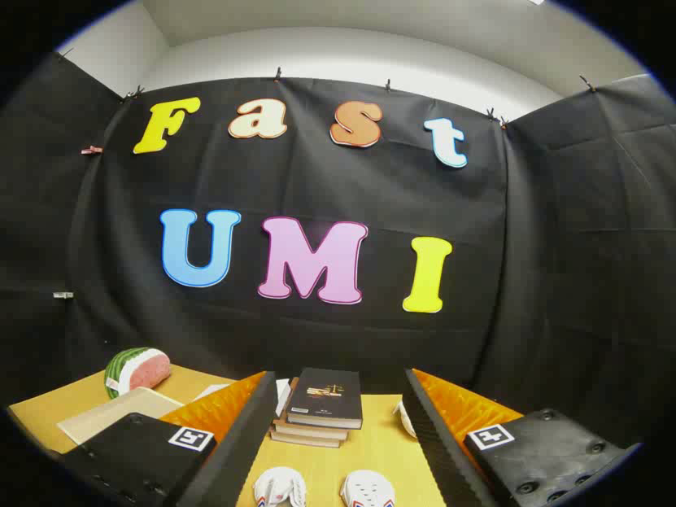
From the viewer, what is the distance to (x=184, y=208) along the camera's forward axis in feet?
2.780

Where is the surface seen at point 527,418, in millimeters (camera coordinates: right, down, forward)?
(68, 67, 58)

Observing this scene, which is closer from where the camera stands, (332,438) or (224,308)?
(332,438)

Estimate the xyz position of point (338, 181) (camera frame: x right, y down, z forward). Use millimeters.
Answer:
(-1, -284, 893)

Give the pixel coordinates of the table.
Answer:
[378, 449]

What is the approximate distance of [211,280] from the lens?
2.822 feet

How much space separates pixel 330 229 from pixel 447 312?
561 millimetres

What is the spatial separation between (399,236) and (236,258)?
57.5cm

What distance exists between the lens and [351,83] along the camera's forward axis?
903mm

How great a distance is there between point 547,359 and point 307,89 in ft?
4.962

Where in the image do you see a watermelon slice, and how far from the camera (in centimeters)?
(136,370), 50.2 centimeters

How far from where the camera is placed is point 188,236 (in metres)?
0.851

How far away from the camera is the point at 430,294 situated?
92.6 cm

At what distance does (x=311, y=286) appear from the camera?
886 mm

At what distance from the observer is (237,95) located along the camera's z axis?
0.859 metres

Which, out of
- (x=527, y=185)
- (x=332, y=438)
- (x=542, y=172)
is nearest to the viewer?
(x=332, y=438)

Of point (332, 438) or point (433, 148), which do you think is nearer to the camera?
point (332, 438)

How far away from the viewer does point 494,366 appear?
0.893 meters

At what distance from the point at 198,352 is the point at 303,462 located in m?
0.637
